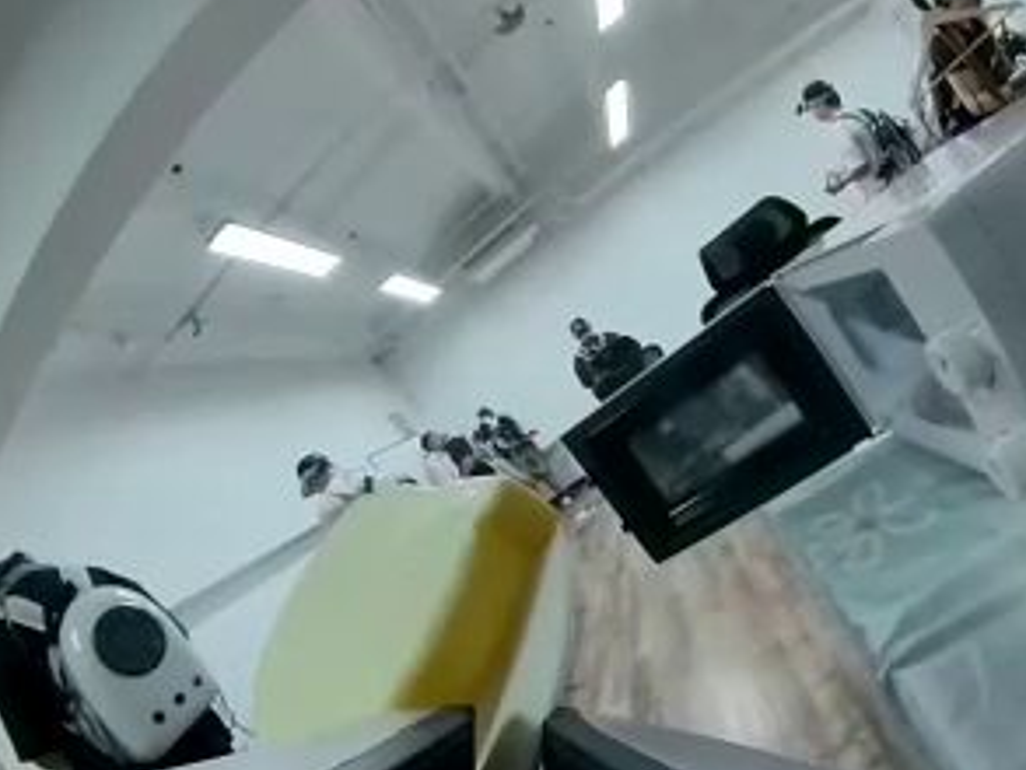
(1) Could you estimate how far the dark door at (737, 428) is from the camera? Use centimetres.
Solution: 67.0
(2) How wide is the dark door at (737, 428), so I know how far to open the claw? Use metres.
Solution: 0.233
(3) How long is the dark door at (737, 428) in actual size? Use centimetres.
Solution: 34.2
